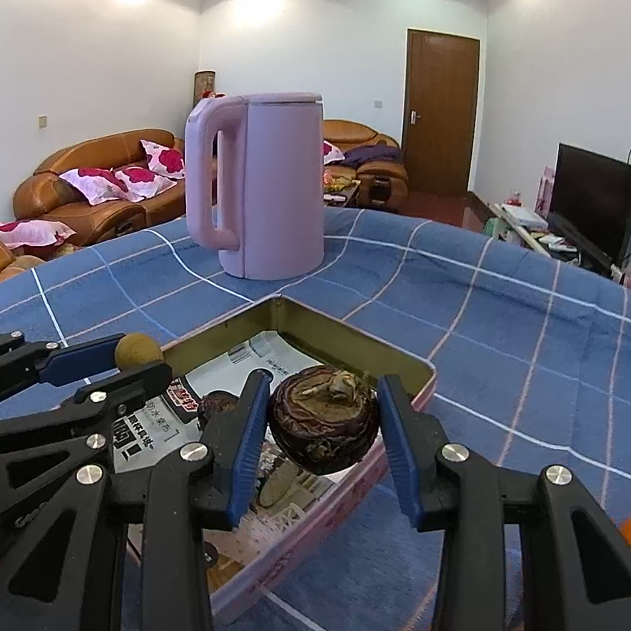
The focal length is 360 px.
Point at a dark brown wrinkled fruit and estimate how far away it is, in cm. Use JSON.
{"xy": [324, 417], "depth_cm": 10.4}
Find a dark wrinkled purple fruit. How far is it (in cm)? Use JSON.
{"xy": [221, 400], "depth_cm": 20.8}
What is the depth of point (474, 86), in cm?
344.7
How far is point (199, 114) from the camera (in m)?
0.294
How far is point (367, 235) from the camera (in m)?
0.457
